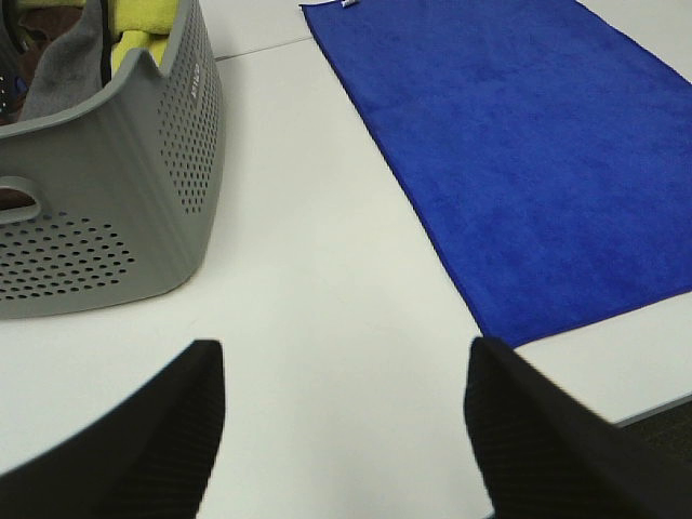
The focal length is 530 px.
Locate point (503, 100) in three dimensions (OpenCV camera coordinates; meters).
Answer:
(0.171, -0.146, 0.577)

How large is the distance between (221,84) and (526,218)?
373 mm

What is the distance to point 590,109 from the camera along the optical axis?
1.815ft

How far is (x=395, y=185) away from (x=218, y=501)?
0.304 metres

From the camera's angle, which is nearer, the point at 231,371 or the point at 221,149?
the point at 231,371

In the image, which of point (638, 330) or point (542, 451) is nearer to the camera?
point (542, 451)

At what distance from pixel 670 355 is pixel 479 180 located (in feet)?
0.694

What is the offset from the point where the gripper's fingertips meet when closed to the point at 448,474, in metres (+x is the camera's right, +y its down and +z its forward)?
(0.066, 0.120, 0.222)

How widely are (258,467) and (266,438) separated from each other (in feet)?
0.062

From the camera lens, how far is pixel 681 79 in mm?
572

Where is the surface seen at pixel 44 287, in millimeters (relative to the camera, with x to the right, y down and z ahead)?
(-226, 39, 408)

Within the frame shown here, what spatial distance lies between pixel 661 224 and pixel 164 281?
1.361 ft

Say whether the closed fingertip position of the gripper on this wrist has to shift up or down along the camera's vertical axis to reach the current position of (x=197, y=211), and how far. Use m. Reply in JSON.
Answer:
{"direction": "up", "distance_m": 0.052}

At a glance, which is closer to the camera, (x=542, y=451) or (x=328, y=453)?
(x=542, y=451)

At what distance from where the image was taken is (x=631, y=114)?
0.544m

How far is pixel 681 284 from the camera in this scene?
16.30 inches

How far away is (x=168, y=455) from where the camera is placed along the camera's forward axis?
0.282 ft

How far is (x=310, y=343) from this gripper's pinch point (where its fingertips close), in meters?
0.296

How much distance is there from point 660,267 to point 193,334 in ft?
1.226

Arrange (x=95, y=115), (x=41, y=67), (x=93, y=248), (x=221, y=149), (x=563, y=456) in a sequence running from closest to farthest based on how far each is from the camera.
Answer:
1. (x=563, y=456)
2. (x=95, y=115)
3. (x=93, y=248)
4. (x=41, y=67)
5. (x=221, y=149)

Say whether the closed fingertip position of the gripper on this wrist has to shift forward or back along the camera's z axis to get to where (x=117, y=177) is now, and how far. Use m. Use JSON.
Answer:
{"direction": "forward", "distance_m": 0.222}

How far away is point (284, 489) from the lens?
0.346 m

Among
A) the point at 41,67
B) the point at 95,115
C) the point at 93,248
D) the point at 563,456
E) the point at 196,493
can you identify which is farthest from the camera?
the point at 41,67

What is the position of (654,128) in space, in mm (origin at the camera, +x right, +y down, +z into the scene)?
(304, -106, 528)

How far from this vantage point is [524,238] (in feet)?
1.493

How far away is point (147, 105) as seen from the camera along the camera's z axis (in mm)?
358

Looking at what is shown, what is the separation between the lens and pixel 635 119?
0.538m
